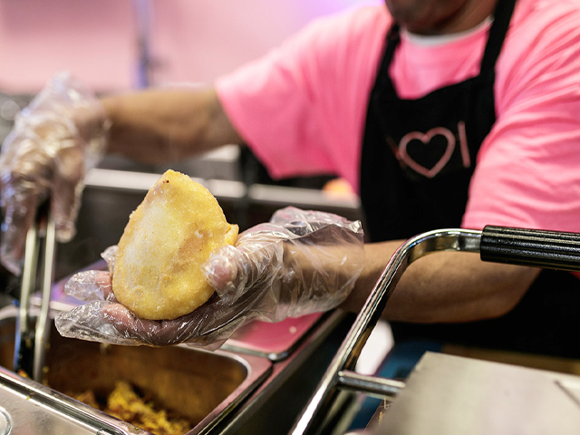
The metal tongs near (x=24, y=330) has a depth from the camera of 28.3 inches.
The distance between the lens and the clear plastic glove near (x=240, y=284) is 22.5 inches.
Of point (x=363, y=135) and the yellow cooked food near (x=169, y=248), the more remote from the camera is point (x=363, y=135).
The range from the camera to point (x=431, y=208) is 35.8 inches.
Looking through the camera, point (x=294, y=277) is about 25.2 inches away.
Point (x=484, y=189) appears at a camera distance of 28.8 inches.
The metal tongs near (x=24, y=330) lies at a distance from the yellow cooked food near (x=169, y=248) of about 8.9 inches.
